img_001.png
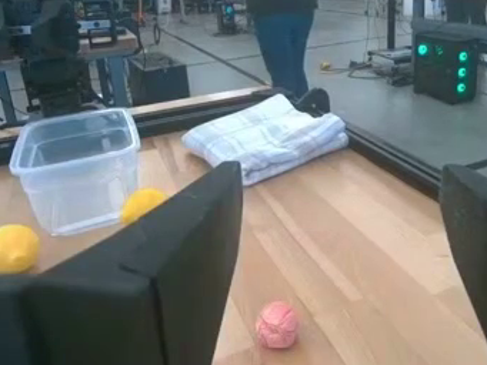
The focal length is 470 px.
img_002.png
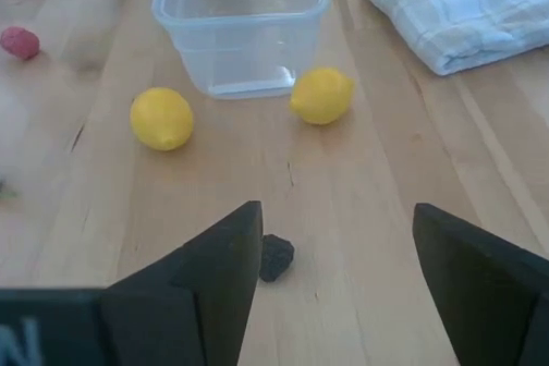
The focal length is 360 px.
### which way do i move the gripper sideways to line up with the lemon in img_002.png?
left

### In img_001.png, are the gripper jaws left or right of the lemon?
right

